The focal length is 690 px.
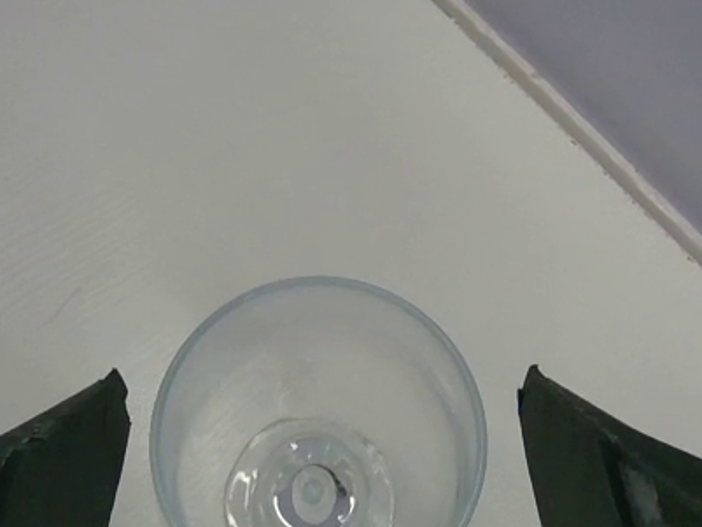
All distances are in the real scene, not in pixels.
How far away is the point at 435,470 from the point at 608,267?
14.5cm

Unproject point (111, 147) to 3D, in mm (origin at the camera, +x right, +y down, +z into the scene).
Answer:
(-129, -62, 374)

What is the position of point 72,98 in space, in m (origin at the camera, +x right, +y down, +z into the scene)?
(-0.154, -0.091, 0.386)

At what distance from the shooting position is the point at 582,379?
0.34 m

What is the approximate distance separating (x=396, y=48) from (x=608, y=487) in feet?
1.17

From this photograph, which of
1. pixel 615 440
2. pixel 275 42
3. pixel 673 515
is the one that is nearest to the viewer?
pixel 673 515

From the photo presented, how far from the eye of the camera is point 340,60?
0.41 metres

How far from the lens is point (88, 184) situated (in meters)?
0.36

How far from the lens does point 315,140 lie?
38.5 cm

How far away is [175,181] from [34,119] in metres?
0.09

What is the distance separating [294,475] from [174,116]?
207 millimetres

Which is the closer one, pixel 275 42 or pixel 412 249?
pixel 412 249

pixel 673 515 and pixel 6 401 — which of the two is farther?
pixel 6 401

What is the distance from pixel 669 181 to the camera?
37.9cm

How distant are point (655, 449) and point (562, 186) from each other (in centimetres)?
30.1

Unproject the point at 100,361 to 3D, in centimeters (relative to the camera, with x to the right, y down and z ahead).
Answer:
(-11.9, 4.7, 32.5)

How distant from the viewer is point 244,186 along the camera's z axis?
1.214 feet

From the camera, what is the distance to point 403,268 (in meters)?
0.36

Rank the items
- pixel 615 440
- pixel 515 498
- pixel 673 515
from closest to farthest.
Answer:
pixel 673 515 < pixel 615 440 < pixel 515 498

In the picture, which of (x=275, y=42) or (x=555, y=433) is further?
(x=275, y=42)

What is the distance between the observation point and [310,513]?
300 mm

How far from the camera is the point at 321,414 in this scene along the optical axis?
1.045 ft

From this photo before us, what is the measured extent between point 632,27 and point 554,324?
153 mm
